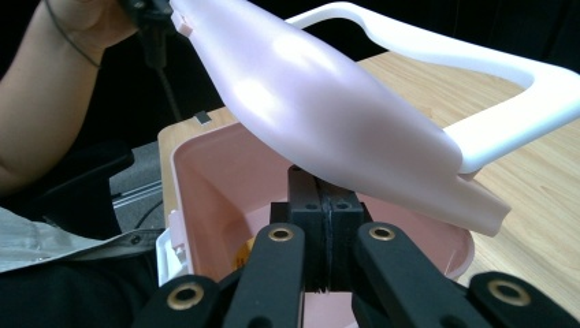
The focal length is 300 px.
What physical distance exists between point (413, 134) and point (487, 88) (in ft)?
1.687

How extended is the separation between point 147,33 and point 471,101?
466mm

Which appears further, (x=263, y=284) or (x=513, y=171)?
(x=513, y=171)

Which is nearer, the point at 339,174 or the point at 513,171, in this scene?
the point at 339,174

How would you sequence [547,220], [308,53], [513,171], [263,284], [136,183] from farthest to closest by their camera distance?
[136,183]
[513,171]
[547,220]
[308,53]
[263,284]

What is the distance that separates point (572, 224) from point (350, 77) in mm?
347

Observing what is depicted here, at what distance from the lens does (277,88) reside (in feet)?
0.282

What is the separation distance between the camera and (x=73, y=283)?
0.306 meters

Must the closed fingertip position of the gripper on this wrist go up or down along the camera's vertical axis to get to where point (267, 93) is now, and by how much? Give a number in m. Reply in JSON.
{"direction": "up", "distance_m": 0.027}

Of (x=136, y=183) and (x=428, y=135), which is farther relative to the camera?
(x=136, y=183)

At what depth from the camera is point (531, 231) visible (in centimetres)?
29.3

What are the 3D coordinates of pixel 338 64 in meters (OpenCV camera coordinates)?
(0.013, -0.027, 0.082)

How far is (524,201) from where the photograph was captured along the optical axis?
321 millimetres

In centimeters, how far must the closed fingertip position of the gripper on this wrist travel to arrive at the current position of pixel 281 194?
25.9

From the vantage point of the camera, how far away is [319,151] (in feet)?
0.280

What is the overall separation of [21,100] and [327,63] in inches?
14.41

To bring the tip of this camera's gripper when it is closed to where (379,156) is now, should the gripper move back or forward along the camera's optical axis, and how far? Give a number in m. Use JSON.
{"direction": "back", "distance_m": 0.024}

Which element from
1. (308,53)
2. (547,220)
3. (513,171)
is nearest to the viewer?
(308,53)

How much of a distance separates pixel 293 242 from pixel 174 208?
39.8 cm

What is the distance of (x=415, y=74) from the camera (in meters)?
0.567

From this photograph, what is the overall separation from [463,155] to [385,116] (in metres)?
0.037

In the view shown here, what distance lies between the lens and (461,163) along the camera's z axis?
0.101m

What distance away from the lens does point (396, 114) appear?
8.6cm

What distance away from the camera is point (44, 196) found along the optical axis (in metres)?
0.371

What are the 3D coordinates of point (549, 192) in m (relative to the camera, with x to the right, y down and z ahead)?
(0.286, 0.031, 0.324)

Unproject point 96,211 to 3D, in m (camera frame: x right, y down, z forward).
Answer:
(-0.277, 0.068, 0.423)

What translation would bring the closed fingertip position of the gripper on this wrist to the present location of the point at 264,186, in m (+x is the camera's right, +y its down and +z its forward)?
(-0.038, 0.021, 0.240)
